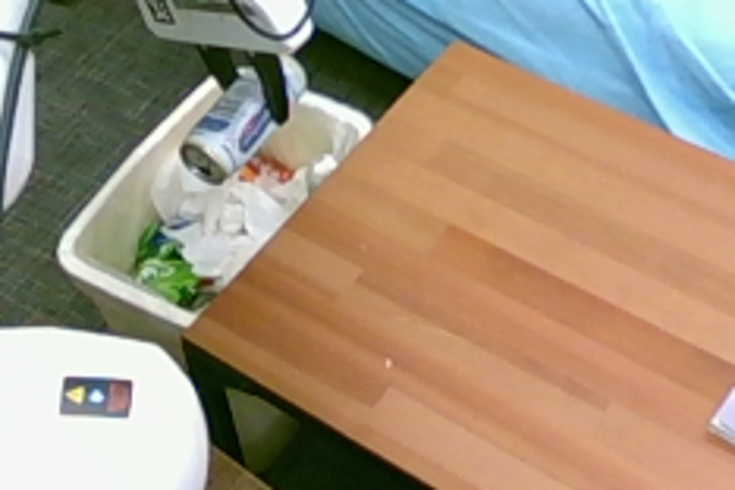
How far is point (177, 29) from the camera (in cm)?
121.4
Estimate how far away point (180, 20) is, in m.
1.200
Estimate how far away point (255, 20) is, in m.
1.128
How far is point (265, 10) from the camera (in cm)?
110.4
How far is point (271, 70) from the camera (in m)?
1.202
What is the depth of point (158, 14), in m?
1.216
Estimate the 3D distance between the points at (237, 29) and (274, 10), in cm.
6.2
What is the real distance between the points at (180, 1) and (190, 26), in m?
0.027
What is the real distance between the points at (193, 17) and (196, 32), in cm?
1.9
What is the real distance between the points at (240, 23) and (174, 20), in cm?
9.5
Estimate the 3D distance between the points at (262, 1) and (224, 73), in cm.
15.4
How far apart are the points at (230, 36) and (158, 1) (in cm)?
9.1
